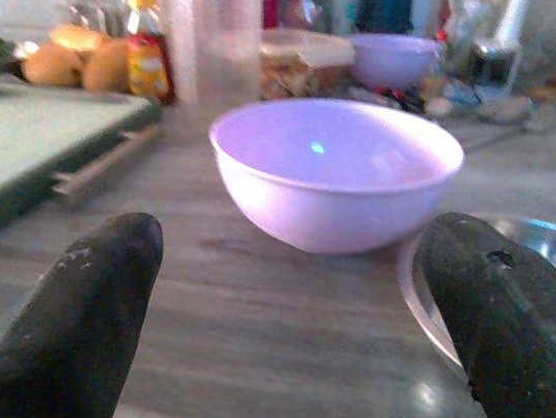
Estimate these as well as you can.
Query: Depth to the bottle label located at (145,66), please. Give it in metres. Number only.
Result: 0.462
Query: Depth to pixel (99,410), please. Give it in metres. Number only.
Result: 0.069
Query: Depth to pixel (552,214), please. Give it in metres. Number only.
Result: 0.296
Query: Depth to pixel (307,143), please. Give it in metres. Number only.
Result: 0.293
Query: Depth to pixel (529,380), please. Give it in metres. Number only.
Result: 0.062
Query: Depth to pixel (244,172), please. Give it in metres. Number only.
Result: 0.198
